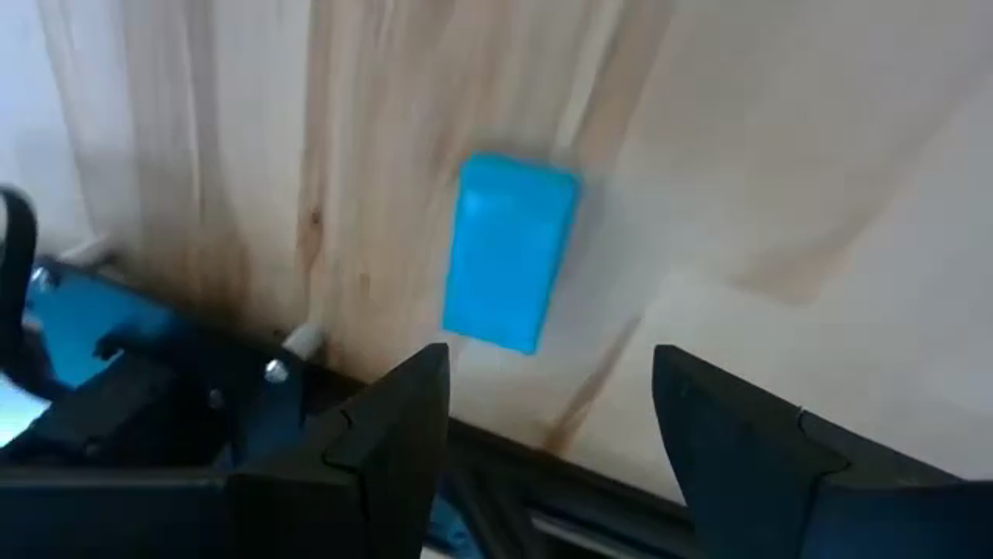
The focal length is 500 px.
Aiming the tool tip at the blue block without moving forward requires 0.007 meters to the left and 0.008 meters up.
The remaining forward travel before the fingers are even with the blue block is 0.063 meters.
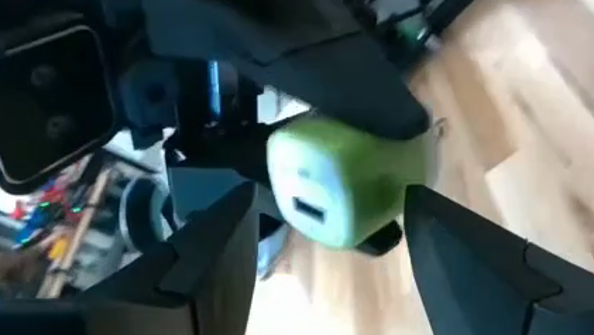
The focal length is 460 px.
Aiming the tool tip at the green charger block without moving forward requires 0.001 meters to the left and 0.007 meters up.
